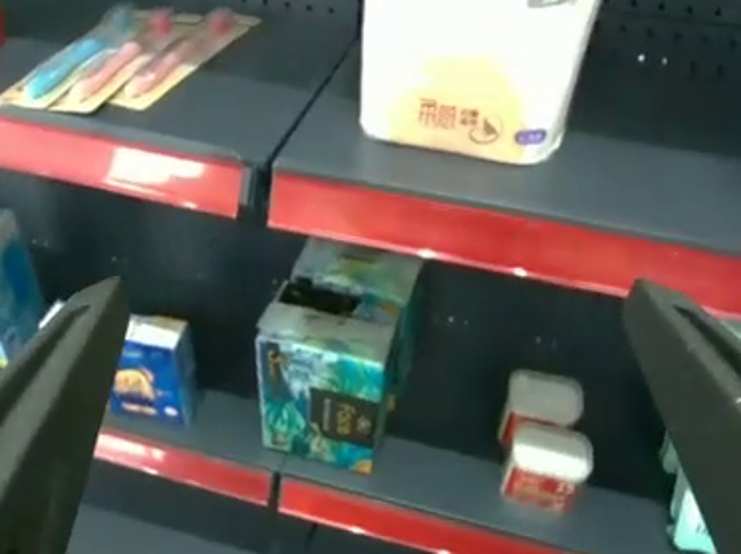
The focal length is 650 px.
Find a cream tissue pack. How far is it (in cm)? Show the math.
Location: (475, 24)
Edges: (361, 56), (580, 62)
Size in pixels = sqrt((580 - 361)^2 + (62 - 56)^2) = 219 px
Physical size ≈ 15.4 cm
Distance from the camera = focal length * physical size / size in pixels = 650 * 15.4 / 219 = 45.7 cm
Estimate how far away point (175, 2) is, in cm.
69.8
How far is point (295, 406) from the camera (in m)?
0.693
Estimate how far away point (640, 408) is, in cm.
83.1
